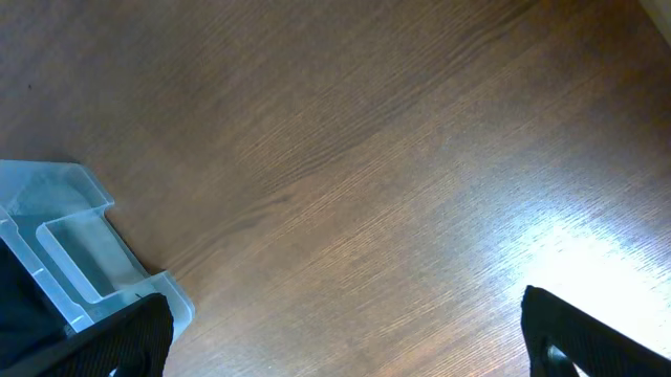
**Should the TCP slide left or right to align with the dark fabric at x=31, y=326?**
left

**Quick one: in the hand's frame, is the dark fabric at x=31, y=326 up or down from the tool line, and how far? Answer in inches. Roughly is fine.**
down 8

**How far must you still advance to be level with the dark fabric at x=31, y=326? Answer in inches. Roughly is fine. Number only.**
7

